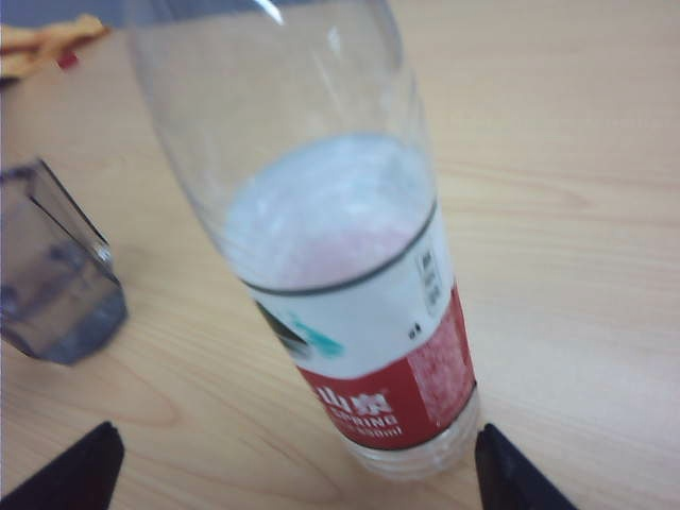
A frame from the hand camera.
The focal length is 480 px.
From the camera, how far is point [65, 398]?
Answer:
11.6 inches.
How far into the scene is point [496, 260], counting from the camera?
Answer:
10.7 inches.
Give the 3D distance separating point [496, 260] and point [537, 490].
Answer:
8.0 inches.
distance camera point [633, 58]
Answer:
14.5 inches.
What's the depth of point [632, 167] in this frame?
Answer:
11.4 inches.
